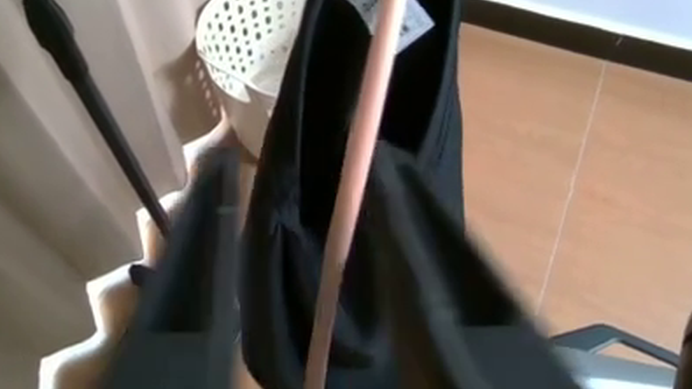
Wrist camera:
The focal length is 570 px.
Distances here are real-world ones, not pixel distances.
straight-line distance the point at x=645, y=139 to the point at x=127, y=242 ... 1.15 meters
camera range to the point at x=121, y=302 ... 1.16 meters
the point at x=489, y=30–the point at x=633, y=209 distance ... 0.59 meters
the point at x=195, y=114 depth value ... 1.21 meters
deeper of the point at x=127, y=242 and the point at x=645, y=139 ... the point at x=645, y=139
